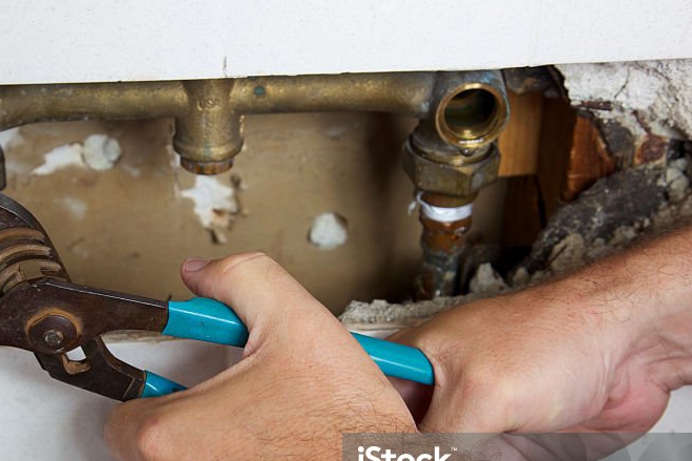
Which object, the blue rubber grip near [236, 334] or the hole in wall near [153, 225], has more distance to the camera?
Answer: the hole in wall
please estimate depth for the brass pipe fitting near [188, 106]
Answer: ~57.0 centimeters
What distance is the brass hex nut near [451, 172] from the camera at?
Answer: ~59.0 centimeters
What's the real length of the brass hex nut near [451, 172], longest dimension?
Answer: ~3.7 centimeters
